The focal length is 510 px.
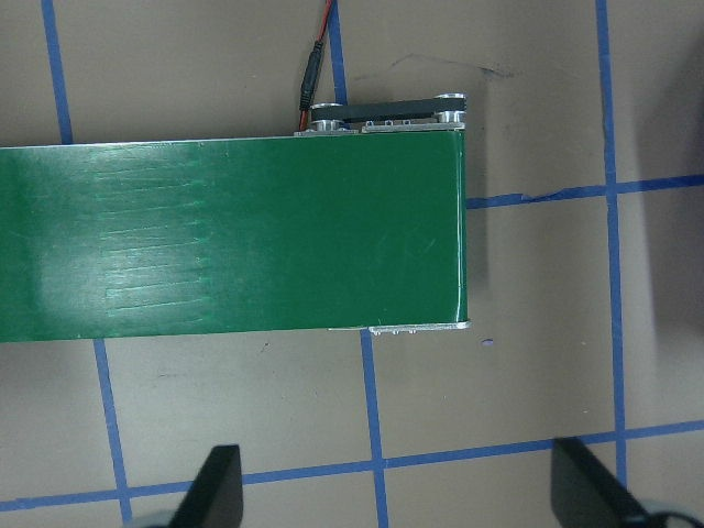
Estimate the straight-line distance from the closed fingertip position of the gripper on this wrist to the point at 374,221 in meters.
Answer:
0.249

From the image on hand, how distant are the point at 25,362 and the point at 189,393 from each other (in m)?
0.152

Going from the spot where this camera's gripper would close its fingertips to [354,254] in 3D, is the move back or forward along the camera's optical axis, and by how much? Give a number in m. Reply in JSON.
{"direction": "forward", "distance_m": 0.233}

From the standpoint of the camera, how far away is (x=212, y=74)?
44.3 cm

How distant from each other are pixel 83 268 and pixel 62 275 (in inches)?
0.66

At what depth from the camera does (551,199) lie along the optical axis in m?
0.469

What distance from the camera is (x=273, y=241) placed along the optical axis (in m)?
0.390

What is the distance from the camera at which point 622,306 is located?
1.586ft

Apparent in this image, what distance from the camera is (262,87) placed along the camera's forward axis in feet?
1.463

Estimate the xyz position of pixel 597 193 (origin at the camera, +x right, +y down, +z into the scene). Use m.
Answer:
(0.221, -0.063, 0.470)

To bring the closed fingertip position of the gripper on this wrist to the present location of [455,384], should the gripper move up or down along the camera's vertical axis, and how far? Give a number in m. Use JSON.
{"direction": "down", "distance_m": 0.058}

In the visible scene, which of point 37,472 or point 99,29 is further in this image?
point 37,472

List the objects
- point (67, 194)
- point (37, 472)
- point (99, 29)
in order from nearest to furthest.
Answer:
point (67, 194), point (99, 29), point (37, 472)

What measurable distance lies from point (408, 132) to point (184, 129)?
202mm

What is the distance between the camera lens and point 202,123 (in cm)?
44.7

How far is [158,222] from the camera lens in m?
0.385

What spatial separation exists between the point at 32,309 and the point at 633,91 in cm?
53.9

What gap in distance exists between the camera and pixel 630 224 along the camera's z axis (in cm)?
47.4

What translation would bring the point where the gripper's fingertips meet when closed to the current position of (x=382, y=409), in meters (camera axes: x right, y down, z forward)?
(0.012, 0.082, 0.326)

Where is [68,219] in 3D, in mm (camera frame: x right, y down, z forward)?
(-218, -31, 381)

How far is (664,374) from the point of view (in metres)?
0.493

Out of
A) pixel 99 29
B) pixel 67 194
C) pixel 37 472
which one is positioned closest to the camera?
pixel 67 194

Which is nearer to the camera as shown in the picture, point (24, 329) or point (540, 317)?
point (24, 329)

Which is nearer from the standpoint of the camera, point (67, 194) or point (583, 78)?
point (67, 194)

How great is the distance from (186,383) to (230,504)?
1.209 ft

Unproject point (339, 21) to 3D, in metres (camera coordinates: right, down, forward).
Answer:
(-0.017, -0.208, 0.442)

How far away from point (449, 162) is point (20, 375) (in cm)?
43.0
